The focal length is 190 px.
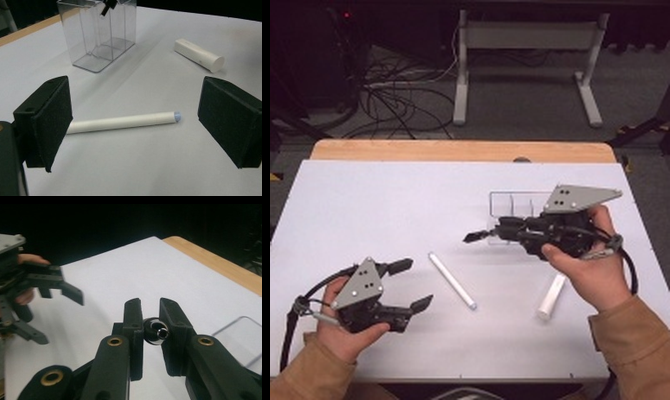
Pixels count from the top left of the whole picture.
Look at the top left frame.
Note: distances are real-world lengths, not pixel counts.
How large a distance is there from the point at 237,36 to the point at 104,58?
27.7 centimetres

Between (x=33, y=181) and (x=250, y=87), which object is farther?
(x=250, y=87)

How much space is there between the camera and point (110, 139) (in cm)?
20.2

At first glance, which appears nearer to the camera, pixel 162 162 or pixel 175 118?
pixel 162 162

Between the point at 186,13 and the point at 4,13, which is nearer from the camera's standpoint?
the point at 186,13

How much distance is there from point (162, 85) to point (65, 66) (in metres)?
0.166

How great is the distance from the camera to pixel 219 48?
35.0cm

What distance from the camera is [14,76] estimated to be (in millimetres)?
298

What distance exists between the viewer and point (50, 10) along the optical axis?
2024 mm

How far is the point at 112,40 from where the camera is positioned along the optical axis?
301mm

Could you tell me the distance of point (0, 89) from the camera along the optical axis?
0.892 feet

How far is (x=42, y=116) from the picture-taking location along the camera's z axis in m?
0.075

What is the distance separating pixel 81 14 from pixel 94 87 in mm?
100

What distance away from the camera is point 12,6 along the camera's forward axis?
164.6cm

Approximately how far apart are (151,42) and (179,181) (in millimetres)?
278

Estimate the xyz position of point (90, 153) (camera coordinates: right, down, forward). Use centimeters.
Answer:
(-4.1, 5.6, 18.9)

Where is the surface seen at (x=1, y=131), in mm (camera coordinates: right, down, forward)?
(-50, 13, 69)
